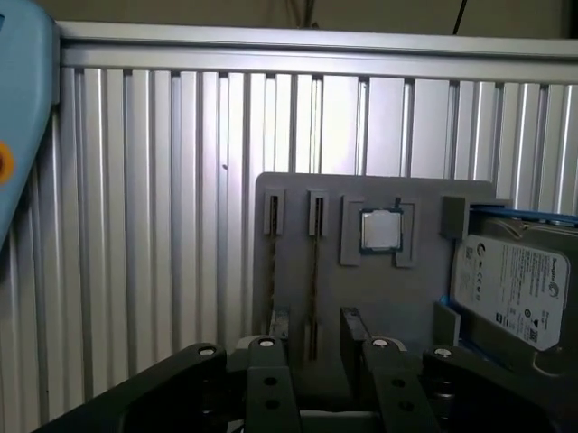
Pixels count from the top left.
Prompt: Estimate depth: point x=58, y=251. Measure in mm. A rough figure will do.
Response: 309

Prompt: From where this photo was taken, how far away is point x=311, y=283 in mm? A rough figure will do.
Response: 307

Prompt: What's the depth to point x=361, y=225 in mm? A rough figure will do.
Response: 295

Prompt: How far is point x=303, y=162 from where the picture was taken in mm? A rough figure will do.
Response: 307

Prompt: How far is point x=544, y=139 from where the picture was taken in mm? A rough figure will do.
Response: 312

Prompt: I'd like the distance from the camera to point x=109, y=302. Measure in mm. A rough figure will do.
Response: 314

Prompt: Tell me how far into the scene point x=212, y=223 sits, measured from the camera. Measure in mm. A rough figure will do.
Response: 310

